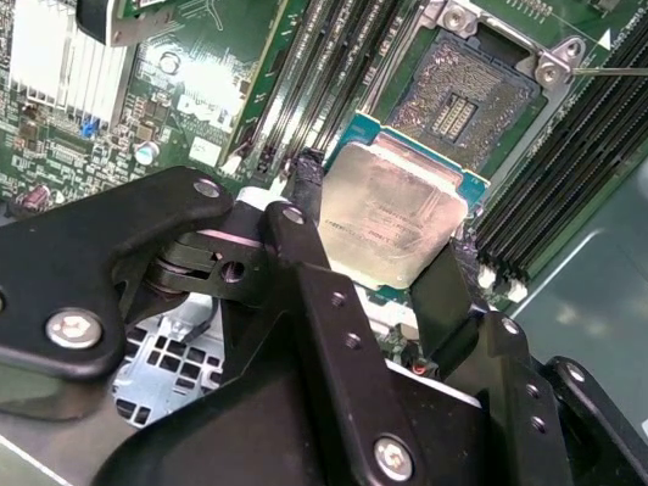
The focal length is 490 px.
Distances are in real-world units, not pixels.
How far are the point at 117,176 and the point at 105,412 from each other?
0.201 meters

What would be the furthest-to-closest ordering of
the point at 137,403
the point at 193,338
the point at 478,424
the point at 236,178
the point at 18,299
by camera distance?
the point at 193,338
the point at 137,403
the point at 236,178
the point at 478,424
the point at 18,299

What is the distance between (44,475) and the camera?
0.057m

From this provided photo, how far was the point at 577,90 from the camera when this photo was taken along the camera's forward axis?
0.205 meters

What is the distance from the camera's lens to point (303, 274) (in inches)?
3.51

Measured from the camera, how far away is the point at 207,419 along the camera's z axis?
0.063 metres

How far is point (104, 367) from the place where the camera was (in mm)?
62

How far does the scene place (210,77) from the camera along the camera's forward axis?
0.704 feet

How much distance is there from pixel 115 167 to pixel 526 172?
199mm

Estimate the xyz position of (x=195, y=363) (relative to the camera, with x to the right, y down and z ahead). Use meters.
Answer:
(-0.081, 0.077, 0.307)

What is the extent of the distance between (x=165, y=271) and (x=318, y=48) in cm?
13.5

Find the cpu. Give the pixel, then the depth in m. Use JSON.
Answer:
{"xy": [397, 212], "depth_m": 0.146}

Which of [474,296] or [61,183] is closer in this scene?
[474,296]

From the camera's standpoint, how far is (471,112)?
0.212 m

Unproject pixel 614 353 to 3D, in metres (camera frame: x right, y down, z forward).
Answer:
(0.121, 0.046, 0.195)

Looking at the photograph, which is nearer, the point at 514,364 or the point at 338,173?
the point at 514,364

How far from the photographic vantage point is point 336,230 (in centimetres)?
15.0

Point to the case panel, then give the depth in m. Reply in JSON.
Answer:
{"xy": [635, 299], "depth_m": 0.197}

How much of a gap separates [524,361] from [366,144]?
0.237ft
